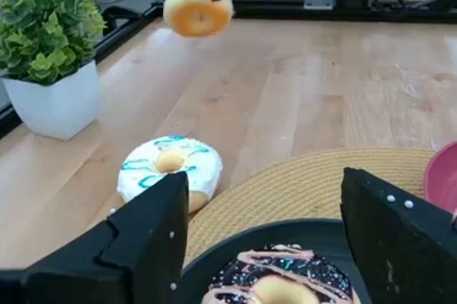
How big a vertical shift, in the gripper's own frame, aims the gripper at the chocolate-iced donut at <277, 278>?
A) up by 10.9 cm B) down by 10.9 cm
B)
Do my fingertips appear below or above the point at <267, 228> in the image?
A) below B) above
B)
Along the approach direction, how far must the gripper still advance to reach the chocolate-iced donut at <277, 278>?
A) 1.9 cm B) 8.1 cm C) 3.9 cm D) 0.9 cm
B)
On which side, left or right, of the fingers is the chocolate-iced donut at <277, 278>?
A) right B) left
A)
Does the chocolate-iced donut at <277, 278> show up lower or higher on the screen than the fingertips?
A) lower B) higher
A)
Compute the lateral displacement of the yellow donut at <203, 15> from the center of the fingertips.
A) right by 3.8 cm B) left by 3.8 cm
B)
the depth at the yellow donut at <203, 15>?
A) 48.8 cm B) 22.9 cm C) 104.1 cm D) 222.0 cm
A)
